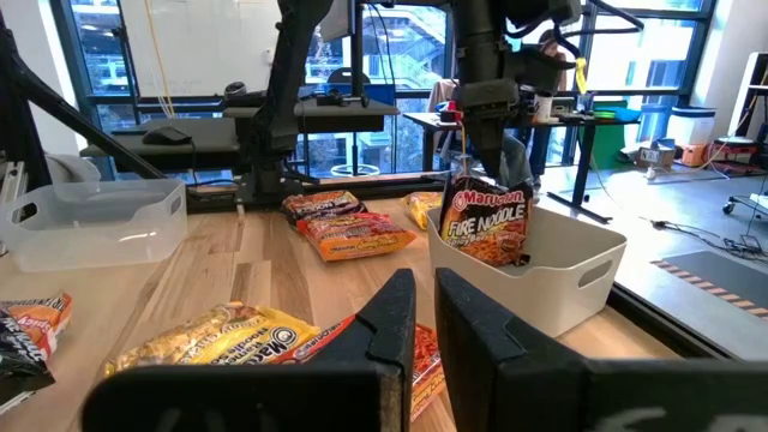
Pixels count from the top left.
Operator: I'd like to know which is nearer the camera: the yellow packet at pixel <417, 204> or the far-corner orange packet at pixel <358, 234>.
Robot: far-corner orange packet
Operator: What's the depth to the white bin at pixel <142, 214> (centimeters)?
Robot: 49.7
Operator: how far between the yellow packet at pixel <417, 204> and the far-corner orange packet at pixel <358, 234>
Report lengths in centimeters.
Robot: 16.4
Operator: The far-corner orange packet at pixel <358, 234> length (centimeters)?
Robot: 13.1
